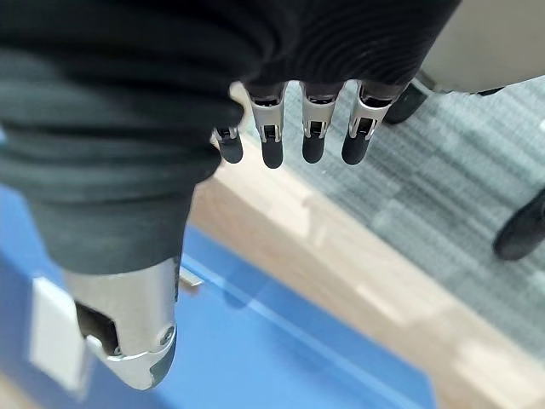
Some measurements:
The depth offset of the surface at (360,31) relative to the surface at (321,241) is -505 mm.
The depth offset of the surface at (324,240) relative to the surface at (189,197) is 500 mm.
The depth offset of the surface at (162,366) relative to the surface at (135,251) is 28 mm.
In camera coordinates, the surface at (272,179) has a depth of 571 mm.
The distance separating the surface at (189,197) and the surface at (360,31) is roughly 57 mm.
